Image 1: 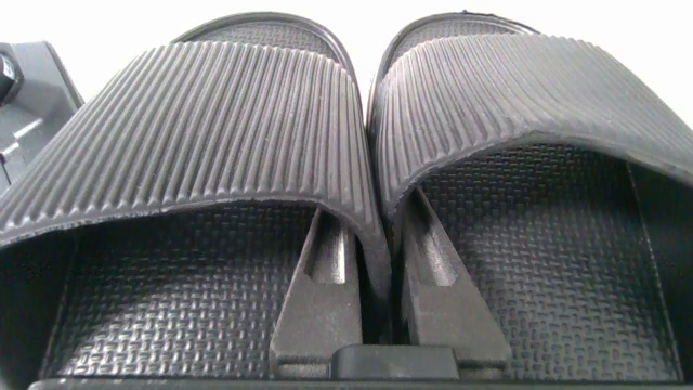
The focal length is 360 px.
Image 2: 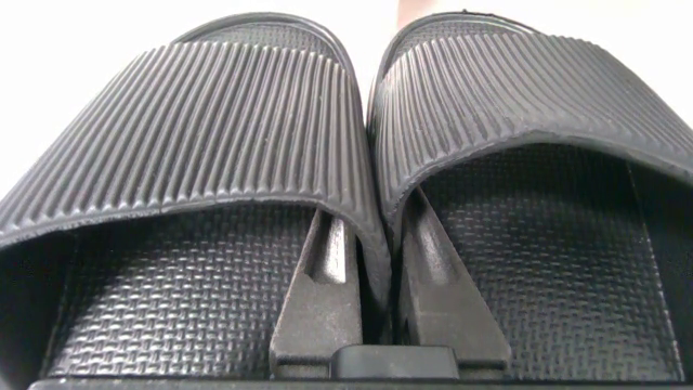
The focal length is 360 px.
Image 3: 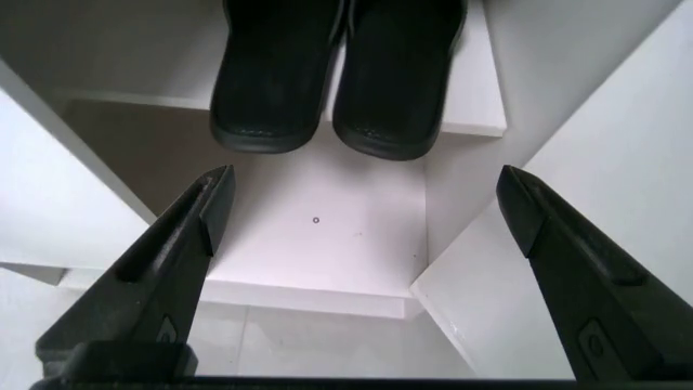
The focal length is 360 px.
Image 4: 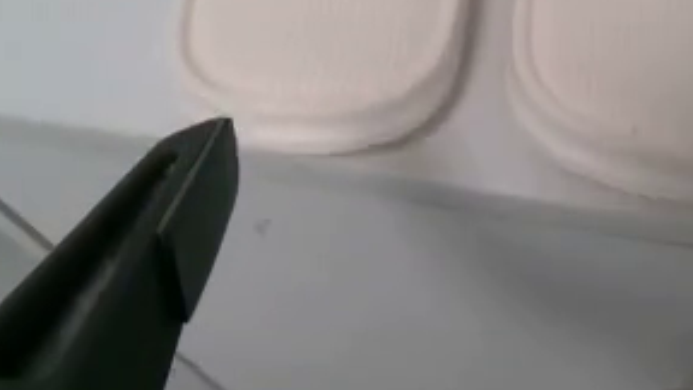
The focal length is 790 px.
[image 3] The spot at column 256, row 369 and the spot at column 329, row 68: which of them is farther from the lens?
the spot at column 256, row 369
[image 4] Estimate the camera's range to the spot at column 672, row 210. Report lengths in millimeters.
189 mm
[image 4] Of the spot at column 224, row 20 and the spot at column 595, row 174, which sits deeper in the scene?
the spot at column 224, row 20
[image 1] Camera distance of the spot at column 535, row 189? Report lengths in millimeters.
129 mm
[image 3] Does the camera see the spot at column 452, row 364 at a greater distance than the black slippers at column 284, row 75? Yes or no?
yes
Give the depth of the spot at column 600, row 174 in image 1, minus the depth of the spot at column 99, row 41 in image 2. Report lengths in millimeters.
-196 mm
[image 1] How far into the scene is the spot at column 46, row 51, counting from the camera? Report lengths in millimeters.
357 mm
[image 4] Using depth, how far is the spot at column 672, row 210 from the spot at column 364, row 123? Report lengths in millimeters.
82 mm
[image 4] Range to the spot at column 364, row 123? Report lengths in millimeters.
207 mm
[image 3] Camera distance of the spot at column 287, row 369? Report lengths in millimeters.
437 mm
